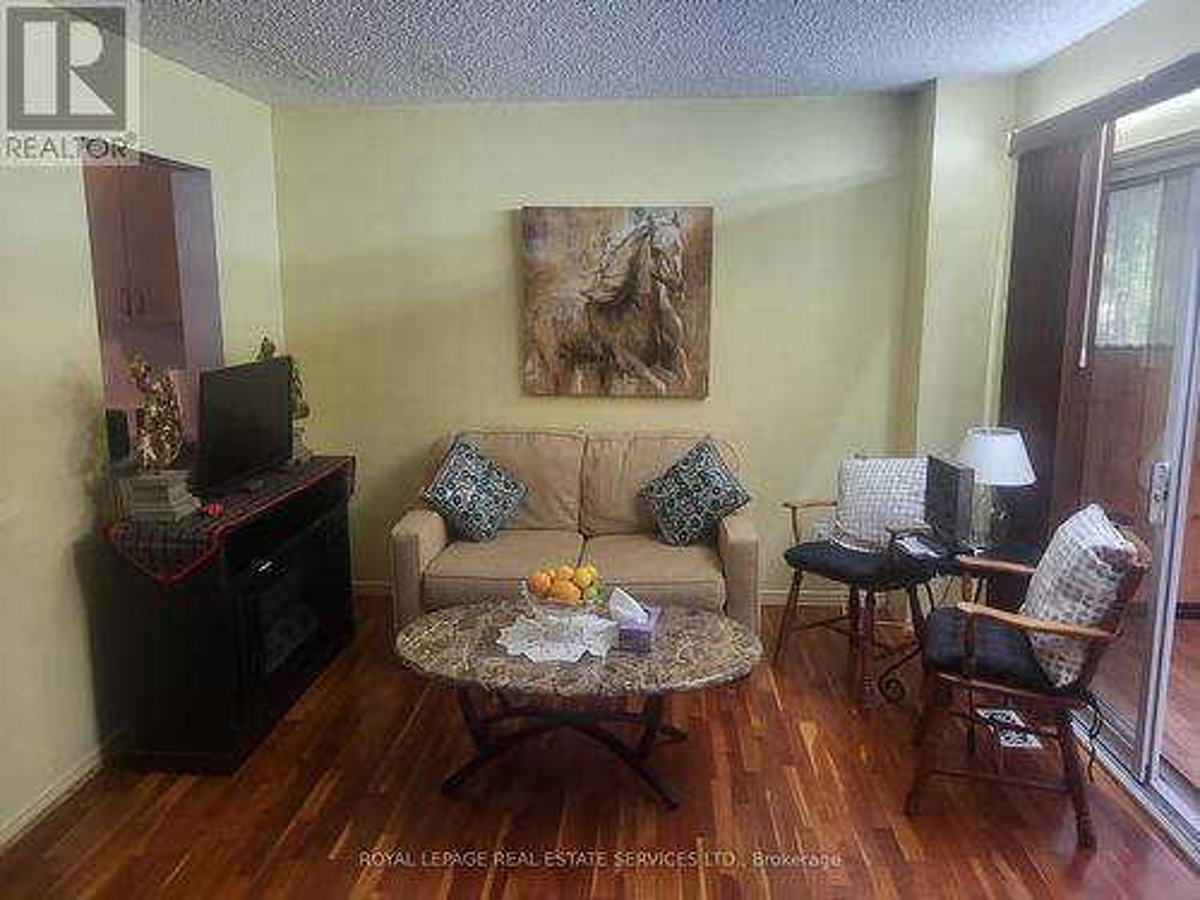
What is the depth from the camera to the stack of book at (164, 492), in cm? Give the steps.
Edge pixels: (120, 507), (200, 500)
Actual size parallel to the image plane ≈ 26.4 cm
Size in the image = √((200 - 120)² + (507 - 500)²) = 80 px
Focal length ≈ 830 px
Depth = focal length · actual size / size in the image = 830 · 26.4 / 80 = 273.9 cm
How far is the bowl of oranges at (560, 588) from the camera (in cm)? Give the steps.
Edge pixels: (521, 591), (600, 587)
Actual size parallel to the image plane ≈ 24.9 cm
Size in the image = √((600 - 521)² + (591 - 587)²) = 79 px
Depth = focal length · actual size / size in the image = 830 · 24.9 / 79 = 261.6 cm
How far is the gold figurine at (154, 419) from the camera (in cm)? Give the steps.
Edge pixels: (140, 356), (149, 468)
Actual size parallel to the image plane ≈ 37.7 cm
Size in the image = √((149 - 140)² + (468 - 356)²) = 112 px
Depth = focal length · actual size / size in the image = 830 · 37.7 / 112 = 279.4 cm
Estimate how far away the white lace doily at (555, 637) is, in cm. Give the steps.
Edge pixels: (498, 637), (614, 637)
Actual size parallel to the image plane ≈ 36.8 cm
Size in the image = 614 - 498 = 116 px
Depth = focal length · actual size / size in the image = 830 · 36.8 / 116 = 263.3 cm
